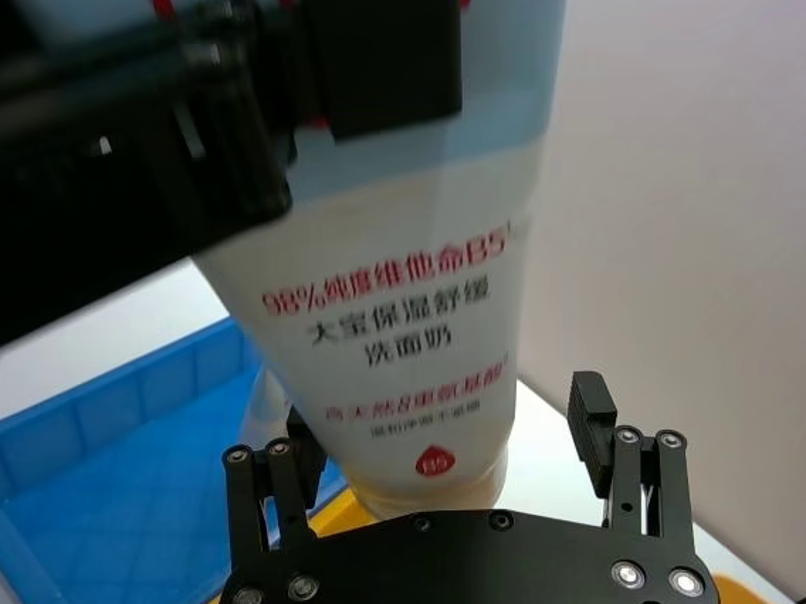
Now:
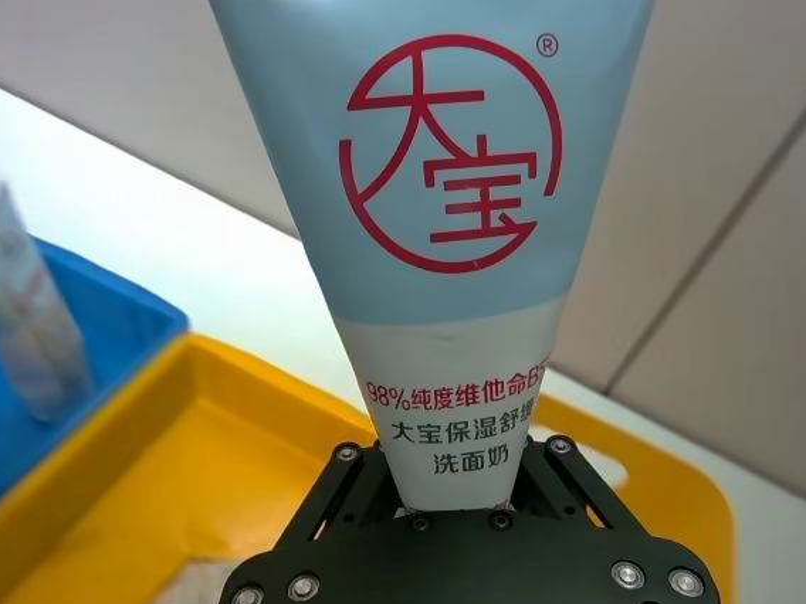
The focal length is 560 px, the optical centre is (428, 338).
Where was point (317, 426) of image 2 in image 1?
hidden
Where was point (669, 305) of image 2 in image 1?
out of view
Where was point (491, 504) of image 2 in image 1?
moved
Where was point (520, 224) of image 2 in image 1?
moved
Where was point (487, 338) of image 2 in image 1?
moved
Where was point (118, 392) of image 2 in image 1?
[341, 497]
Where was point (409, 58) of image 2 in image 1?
out of view
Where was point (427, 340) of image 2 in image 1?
moved
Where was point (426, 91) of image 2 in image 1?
out of view
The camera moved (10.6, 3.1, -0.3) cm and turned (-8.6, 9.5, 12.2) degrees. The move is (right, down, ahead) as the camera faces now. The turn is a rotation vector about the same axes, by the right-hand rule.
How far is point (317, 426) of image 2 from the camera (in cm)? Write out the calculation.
Same point in image 1: hidden, so can't triangulate
Depth by eye ≈ 40.2 cm
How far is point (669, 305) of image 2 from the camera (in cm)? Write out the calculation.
Same point in image 1: out of view, so can't triangulate
Depth by eye ≈ 44.5 cm
